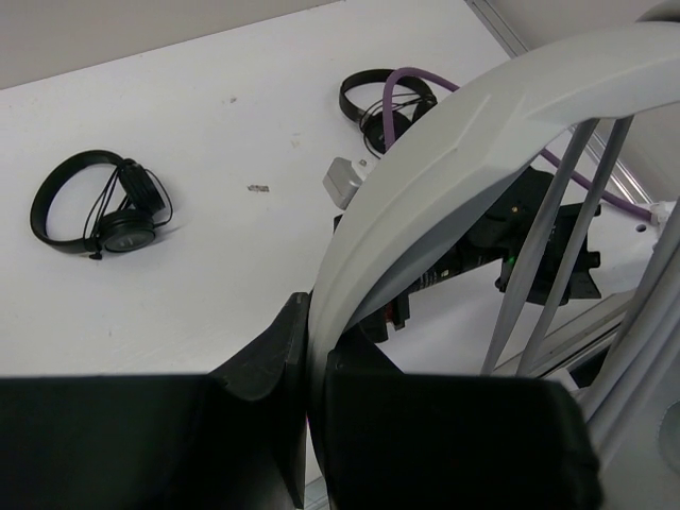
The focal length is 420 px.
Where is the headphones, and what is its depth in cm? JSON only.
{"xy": [125, 228], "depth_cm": 51.2}
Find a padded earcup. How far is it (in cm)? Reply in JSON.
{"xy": [372, 128], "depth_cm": 63.5}
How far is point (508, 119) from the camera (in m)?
0.077
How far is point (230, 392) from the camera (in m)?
0.041
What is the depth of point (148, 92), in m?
0.652
